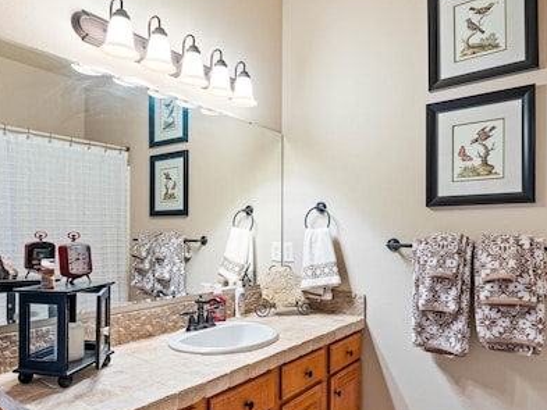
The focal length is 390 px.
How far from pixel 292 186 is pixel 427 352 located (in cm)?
124

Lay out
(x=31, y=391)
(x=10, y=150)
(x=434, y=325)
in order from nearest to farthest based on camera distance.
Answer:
(x=31, y=391)
(x=10, y=150)
(x=434, y=325)

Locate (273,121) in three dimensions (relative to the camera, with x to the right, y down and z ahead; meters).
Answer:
(0.00, -0.52, 2.52)

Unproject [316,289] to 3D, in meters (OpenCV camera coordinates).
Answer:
(0.25, 0.49, 2.18)

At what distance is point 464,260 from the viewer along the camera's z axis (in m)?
1.73

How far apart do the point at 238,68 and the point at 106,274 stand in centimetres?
133

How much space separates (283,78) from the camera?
2594mm

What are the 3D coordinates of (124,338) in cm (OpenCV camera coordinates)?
(-63, 57, 160)

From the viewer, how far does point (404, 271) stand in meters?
2.01

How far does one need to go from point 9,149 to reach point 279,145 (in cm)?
151

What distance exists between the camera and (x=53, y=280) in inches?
49.9

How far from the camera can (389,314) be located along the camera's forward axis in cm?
205

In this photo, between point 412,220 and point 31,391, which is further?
point 412,220

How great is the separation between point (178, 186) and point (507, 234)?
158 centimetres

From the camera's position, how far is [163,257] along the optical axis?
73.8 inches

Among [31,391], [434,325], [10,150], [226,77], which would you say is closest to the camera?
[31,391]

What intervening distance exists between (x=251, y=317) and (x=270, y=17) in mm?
1865

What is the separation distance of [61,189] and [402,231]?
5.24 feet

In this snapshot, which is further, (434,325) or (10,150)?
(434,325)

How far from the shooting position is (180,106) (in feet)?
6.47

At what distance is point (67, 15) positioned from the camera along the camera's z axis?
157cm

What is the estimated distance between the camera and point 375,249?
83.4 inches

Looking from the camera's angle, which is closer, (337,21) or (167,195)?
(167,195)
